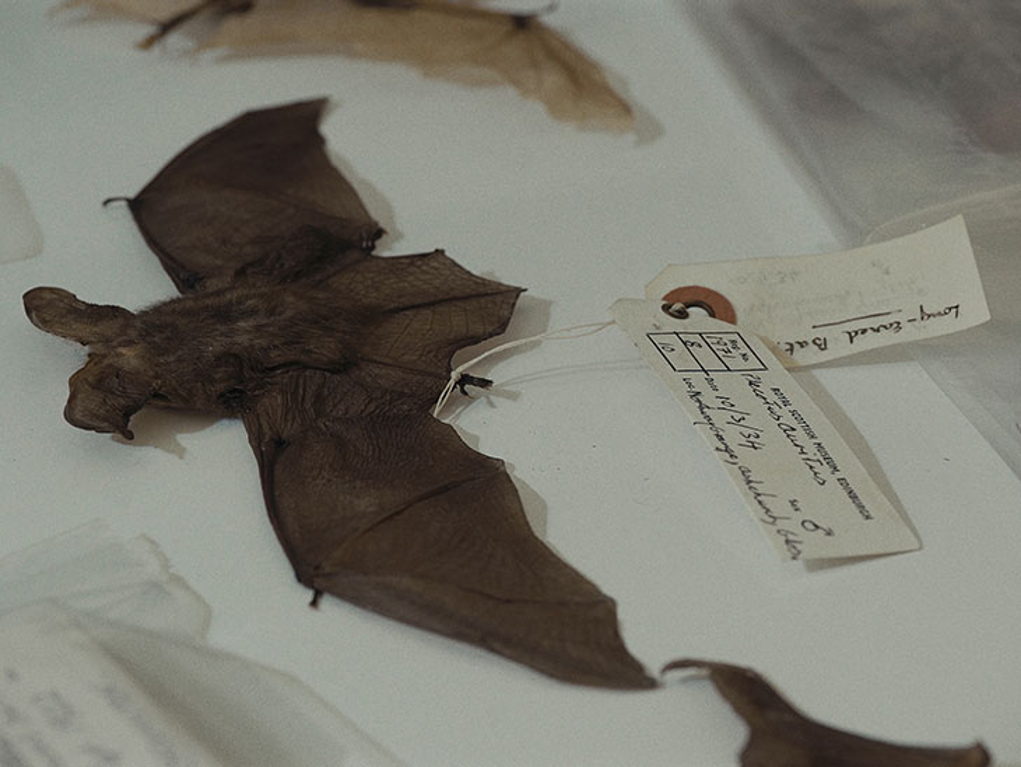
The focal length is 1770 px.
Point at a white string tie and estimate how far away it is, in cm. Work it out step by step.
Position in the image: (512, 345)
Edges: (432, 407), (611, 321)
Apparent size = √((611 - 432)² + (407 - 321)²) = 199 px
Real size ≈ 4.7 cm
Distance from the camera = focal length · real size / apparent size = 1770 · 4.7 / 199 = 41.8 cm
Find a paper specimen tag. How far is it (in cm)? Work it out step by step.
Position in the image: (849, 294)
Edges: (648, 297), (981, 286)
Apparent size = √((981 - 648)² + (297 - 286)²) = 333 px
Real size ≈ 7.5 cm
Distance from the camera = focal length · real size / apparent size = 1770 · 7.5 / 333 = 39.9 cm
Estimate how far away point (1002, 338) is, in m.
0.397
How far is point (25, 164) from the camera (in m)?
0.478
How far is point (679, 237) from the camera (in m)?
0.453
